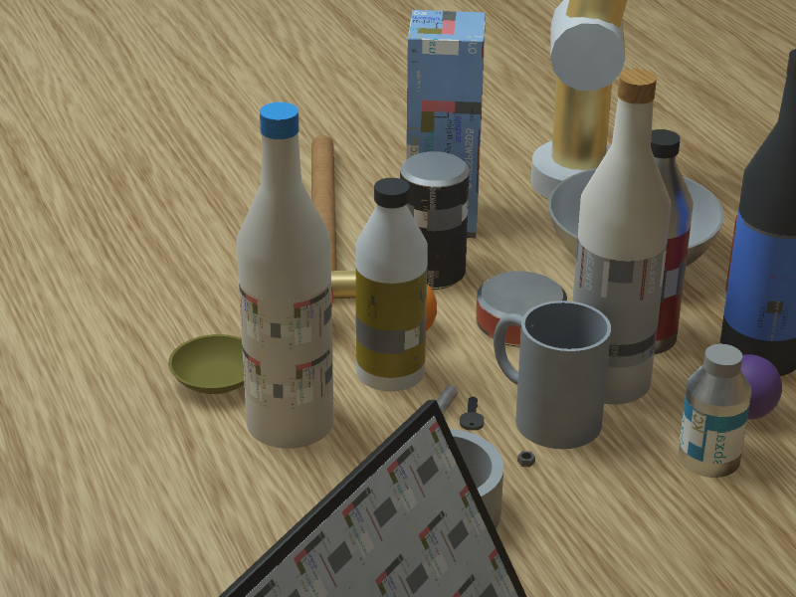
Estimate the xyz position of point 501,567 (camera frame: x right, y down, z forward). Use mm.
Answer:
(75, 194, 1177)

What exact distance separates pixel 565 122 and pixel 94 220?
1.654 ft

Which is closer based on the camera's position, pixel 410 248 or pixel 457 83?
pixel 410 248

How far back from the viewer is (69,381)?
1471 mm

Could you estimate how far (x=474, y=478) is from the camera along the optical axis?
4.407ft

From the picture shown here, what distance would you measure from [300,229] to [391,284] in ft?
0.448

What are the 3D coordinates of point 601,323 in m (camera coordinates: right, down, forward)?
(0.173, 0.022, 1.386)

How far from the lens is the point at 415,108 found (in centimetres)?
160.7

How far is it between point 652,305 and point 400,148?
52.2 centimetres

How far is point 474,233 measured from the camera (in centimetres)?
168.1

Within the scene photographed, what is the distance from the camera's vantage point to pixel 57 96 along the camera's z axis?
1951 millimetres

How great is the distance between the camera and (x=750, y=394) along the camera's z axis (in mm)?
1338

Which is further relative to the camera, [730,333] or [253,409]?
[730,333]

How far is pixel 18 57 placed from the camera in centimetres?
204.1

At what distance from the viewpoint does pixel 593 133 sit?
1714mm

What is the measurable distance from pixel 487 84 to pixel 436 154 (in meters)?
0.432

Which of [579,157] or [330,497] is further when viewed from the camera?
[579,157]
